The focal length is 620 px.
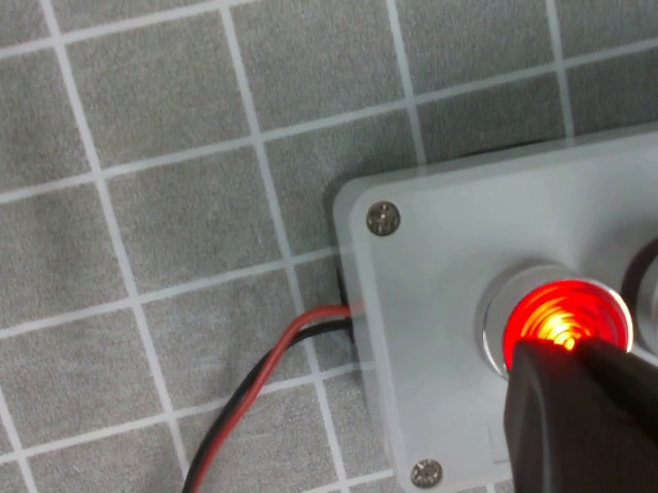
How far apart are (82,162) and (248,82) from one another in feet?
0.168

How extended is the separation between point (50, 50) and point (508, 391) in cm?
14.5

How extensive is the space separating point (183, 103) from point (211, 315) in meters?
0.062

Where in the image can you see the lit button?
[550, 313]

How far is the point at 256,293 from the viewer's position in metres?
0.185

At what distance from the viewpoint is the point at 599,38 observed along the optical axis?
183mm

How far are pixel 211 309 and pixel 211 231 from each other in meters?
0.023

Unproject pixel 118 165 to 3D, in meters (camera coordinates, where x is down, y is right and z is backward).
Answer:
(-0.025, -0.057, -0.176)

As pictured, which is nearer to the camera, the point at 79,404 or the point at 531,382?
the point at 531,382

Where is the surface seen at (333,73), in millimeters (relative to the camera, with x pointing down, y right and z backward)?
(-52, 3, -177)

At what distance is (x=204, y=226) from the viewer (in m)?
0.180

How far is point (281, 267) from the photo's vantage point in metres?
0.184

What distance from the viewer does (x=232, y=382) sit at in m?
0.188

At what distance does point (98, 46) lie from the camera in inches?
6.71

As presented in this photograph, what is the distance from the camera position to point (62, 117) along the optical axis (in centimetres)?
17.2

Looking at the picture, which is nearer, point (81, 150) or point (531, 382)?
point (531, 382)

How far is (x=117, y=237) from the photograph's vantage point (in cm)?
17.9
